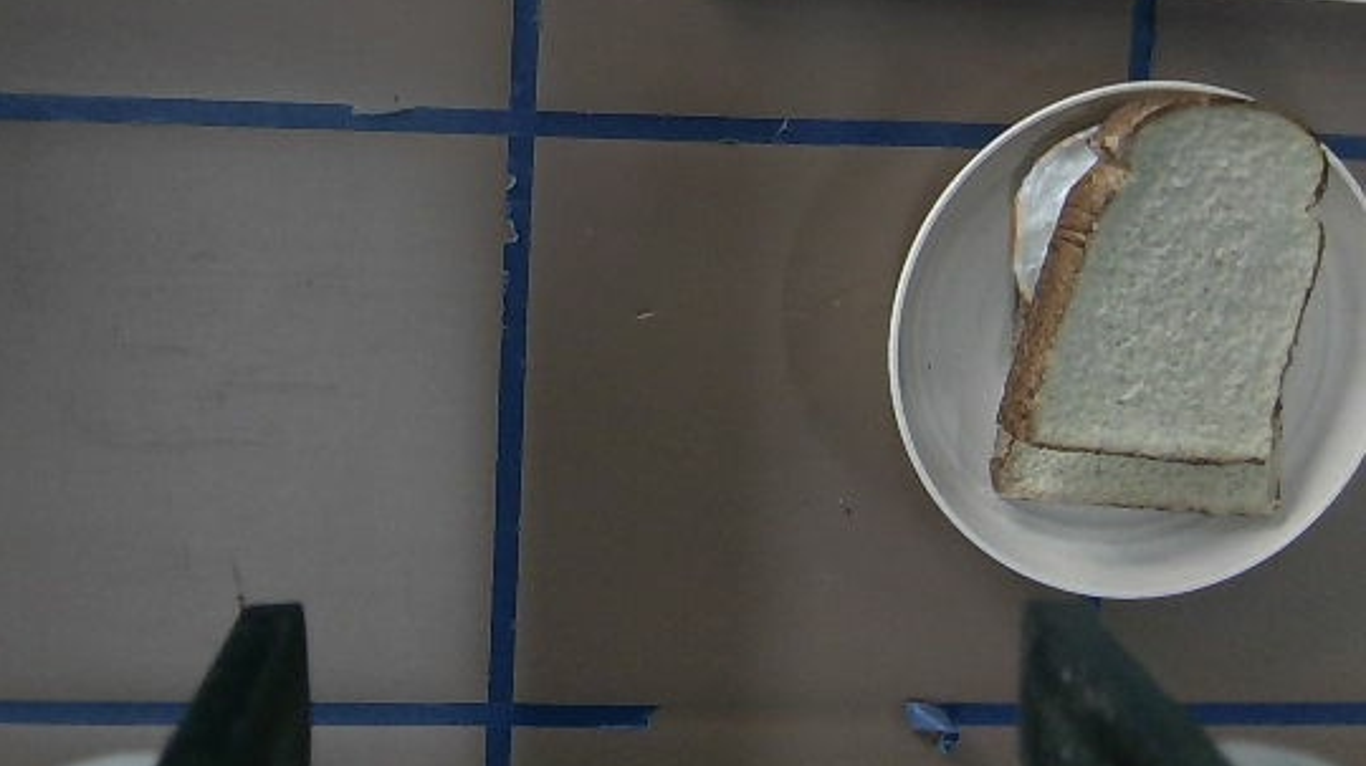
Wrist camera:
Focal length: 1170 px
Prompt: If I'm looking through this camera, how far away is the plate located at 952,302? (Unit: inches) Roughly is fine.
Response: 18

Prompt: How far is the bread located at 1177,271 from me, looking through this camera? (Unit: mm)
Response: 422

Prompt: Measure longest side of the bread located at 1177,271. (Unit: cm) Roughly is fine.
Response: 16

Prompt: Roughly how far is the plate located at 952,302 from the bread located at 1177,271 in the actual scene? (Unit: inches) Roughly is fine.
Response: 3

